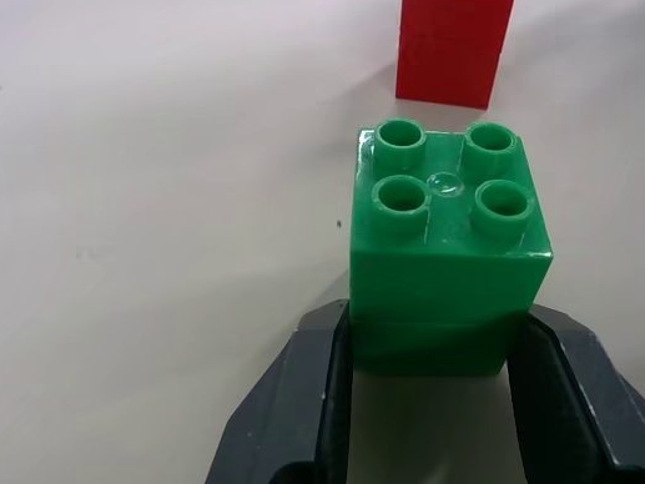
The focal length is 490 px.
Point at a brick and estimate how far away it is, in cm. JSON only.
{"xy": [446, 241], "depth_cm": 8.0}
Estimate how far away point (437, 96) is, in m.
0.164
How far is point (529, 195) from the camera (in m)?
0.081
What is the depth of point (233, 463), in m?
0.061
